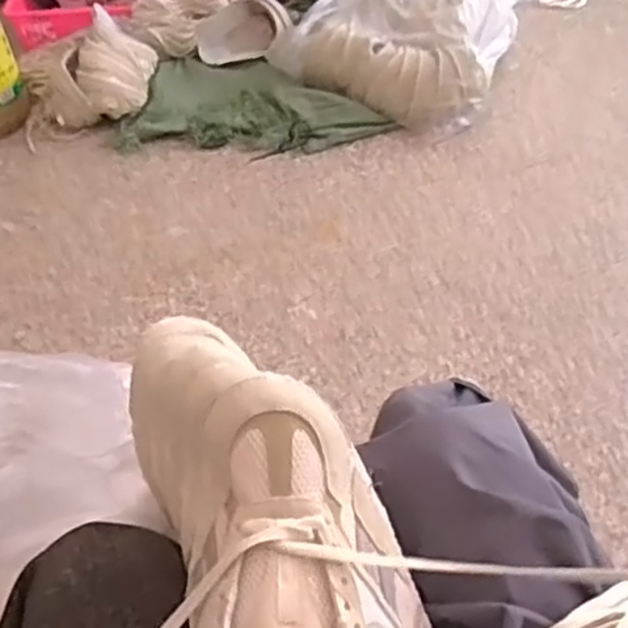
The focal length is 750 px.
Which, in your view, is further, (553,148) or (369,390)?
(553,148)

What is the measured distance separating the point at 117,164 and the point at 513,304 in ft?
2.655

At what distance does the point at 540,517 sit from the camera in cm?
45.2

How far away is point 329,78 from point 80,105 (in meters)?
0.512

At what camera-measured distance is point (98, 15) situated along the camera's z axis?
1.660 m

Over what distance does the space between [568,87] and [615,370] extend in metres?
0.847

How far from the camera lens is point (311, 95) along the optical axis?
158.2cm

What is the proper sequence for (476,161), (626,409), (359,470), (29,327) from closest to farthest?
(359,470) → (626,409) → (29,327) → (476,161)

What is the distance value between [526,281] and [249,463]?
0.932 meters

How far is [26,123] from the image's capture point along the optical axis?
1.576m

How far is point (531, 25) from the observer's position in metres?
1.897

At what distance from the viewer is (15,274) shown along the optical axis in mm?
1287

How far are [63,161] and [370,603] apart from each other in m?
1.297

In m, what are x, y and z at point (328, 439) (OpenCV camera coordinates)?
(0.009, 0.075, 0.447)

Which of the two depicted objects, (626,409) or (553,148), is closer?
(626,409)

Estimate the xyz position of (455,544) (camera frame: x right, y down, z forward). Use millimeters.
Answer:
(86, 140, 455)

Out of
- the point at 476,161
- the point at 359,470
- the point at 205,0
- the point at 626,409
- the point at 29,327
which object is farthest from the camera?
the point at 205,0

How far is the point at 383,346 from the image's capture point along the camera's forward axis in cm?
116.7

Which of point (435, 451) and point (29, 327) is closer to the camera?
point (435, 451)

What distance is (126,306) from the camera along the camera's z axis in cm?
123.9

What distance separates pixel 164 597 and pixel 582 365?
85.1 cm

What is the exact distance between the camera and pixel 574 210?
137.9cm

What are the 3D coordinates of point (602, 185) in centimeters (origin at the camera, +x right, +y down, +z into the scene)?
(55.9, -24.9, 143.2)
